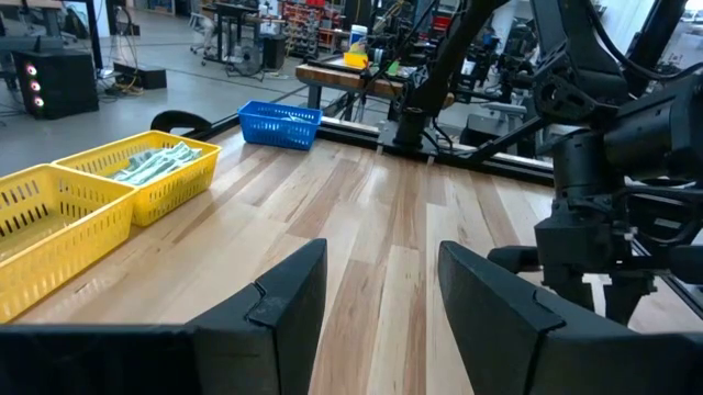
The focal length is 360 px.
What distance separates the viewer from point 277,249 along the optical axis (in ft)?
1.292

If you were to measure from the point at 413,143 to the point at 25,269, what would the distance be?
62.0 cm

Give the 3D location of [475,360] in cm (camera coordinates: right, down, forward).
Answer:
(2.8, 3.7, 8.2)

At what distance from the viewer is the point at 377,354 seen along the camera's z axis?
28.7 cm

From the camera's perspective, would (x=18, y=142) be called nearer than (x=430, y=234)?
No

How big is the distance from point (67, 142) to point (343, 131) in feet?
7.998

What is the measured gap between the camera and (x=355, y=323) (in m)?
0.314

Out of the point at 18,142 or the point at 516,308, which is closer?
the point at 516,308

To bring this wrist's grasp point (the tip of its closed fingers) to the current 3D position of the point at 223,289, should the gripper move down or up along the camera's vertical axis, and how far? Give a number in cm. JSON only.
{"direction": "down", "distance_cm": 6.2}

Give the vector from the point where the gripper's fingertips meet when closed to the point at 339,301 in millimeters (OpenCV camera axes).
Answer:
(-23, 76, 228)

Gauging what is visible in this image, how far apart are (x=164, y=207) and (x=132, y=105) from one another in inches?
135.25

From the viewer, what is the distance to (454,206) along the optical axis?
566 millimetres

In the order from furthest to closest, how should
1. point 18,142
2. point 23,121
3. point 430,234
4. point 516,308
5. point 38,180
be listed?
point 23,121 > point 18,142 > point 430,234 > point 38,180 > point 516,308

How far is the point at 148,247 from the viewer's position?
36.2 centimetres

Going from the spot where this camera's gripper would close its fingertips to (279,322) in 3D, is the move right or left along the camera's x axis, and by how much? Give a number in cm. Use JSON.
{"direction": "left", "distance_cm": 2.3}

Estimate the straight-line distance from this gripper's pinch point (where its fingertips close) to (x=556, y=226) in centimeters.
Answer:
23.4

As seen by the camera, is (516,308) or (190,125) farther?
(190,125)

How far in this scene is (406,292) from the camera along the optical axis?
36.4 cm

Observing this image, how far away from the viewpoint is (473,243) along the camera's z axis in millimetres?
472

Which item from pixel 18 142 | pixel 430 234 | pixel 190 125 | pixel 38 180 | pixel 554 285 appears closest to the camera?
pixel 554 285

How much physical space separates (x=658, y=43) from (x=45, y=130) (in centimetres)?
325.9

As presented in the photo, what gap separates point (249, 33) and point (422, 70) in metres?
3.927

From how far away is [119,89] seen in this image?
11.497 feet

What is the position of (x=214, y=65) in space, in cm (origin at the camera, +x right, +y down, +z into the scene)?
(-164.1, -160.2, 417.8)

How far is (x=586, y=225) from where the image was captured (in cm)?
27.3

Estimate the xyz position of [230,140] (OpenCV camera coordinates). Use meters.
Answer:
(-0.232, -0.112, 0.666)

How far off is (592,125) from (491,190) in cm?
33.6
